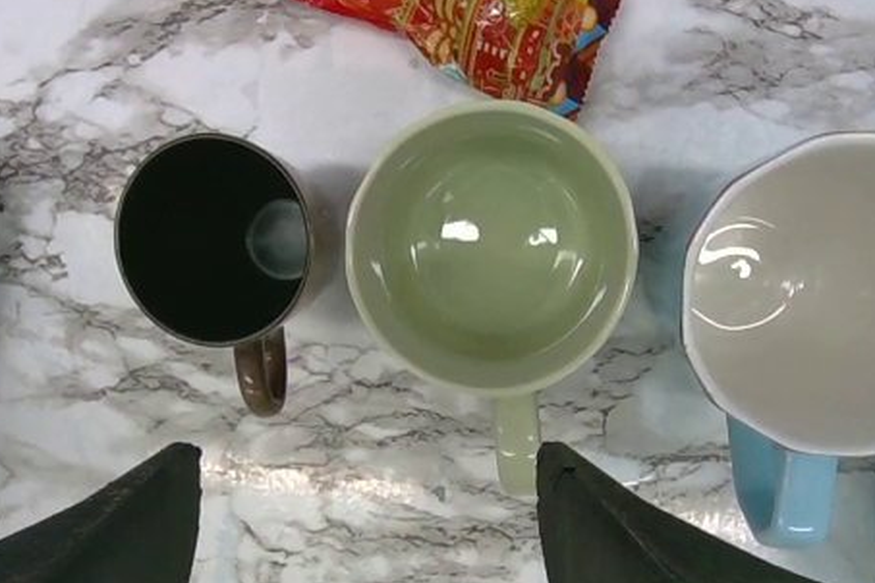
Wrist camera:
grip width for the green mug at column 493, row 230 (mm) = 86
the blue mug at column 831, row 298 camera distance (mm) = 264
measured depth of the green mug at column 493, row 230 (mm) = 306
